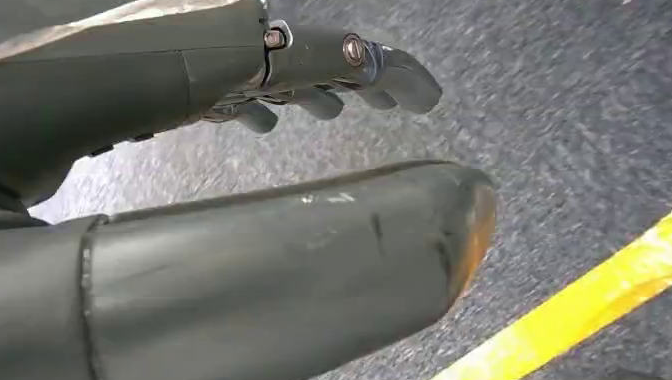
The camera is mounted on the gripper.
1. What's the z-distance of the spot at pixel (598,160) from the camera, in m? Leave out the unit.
0.590
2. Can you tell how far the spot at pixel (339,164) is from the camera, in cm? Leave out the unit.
84.6
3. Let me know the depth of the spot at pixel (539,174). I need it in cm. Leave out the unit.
63.0
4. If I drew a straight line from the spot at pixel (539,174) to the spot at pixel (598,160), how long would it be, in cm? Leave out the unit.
7.6
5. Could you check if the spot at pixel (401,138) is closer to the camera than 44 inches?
Yes.
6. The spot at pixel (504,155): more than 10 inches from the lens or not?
Yes.
